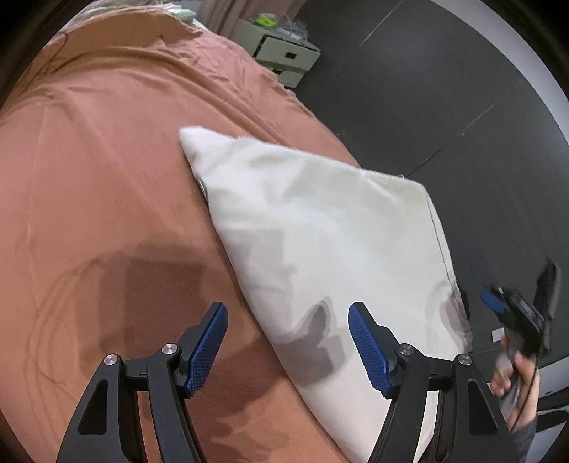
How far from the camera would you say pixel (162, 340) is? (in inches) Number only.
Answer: 4.7
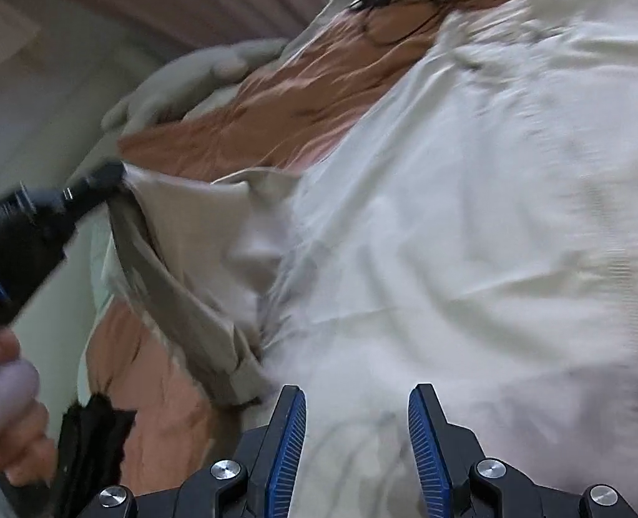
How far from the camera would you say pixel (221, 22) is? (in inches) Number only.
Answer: 51.7
